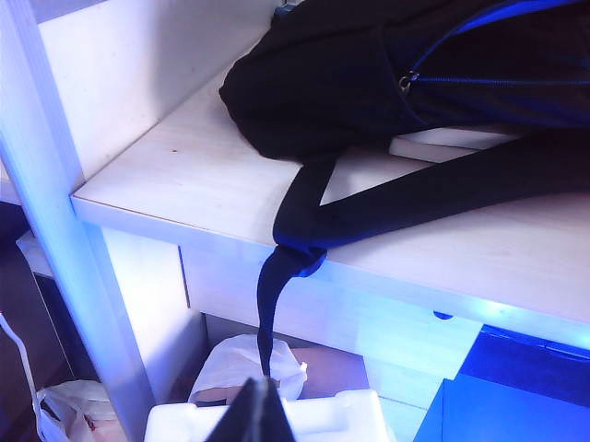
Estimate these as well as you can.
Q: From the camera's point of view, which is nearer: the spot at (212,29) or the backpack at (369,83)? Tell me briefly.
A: The backpack at (369,83) is in front.
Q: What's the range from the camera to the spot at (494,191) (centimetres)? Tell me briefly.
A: 32.6 cm or so.
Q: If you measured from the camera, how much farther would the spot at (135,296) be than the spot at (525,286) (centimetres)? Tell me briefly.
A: Around 17.6 cm deeper.
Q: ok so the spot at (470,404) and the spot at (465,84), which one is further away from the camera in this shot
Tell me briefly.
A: Farther: the spot at (470,404)
